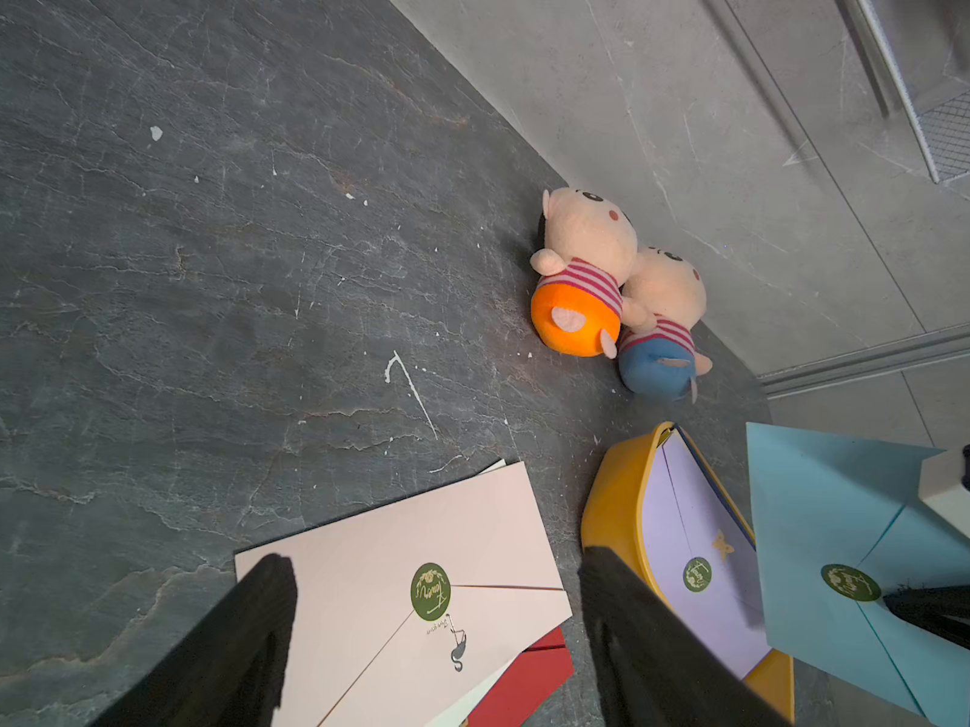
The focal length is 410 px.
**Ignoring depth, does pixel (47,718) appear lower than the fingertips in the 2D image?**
Yes.

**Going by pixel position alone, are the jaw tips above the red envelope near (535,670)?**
Yes.

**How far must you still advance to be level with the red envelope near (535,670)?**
About 9.9cm.

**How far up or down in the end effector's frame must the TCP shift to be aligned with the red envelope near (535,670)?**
The up/down offset of the red envelope near (535,670) from the tool axis, in gripper coordinates, is 23.5cm down.

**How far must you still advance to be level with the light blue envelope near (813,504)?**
About 15.3cm.

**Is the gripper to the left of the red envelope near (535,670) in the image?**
Yes.

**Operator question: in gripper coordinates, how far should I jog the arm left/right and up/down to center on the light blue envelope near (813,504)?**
It's 27.4cm right and 14.0cm down in the gripper's frame.

